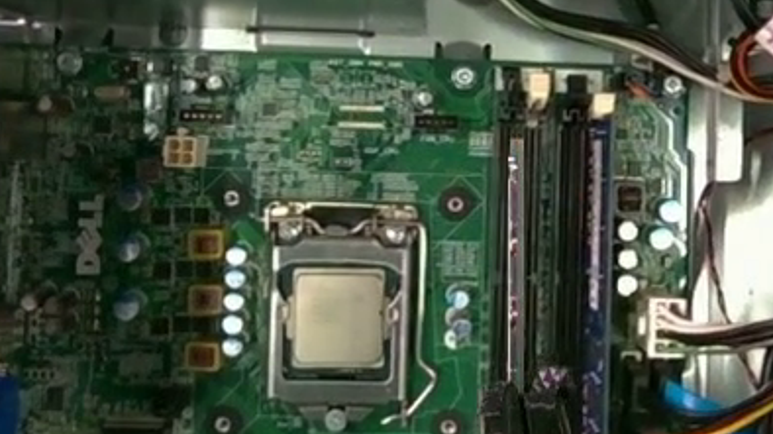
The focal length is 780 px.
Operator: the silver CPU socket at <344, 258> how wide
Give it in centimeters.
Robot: 5 cm, roughly.
